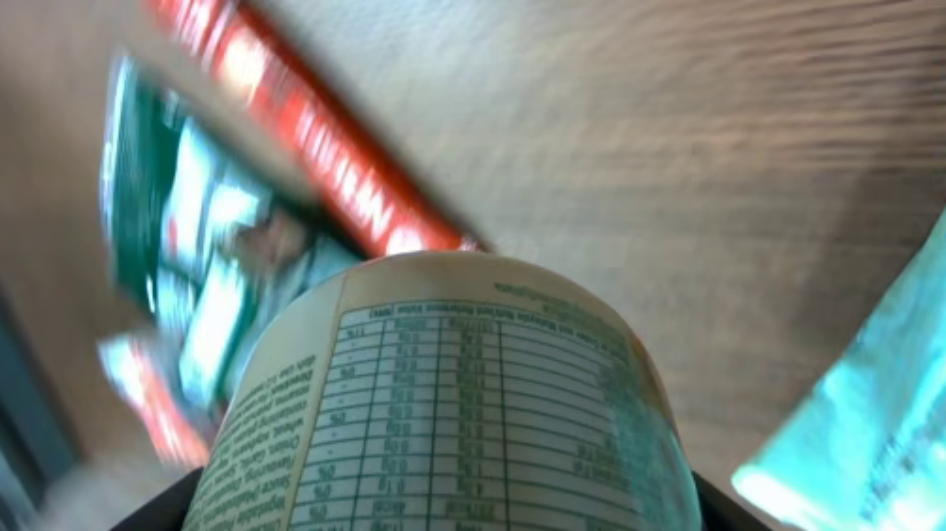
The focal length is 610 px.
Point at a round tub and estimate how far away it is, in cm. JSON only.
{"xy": [451, 415], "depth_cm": 6.7}
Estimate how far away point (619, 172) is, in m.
0.171
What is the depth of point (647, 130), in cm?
16.2
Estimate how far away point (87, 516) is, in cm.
55.7
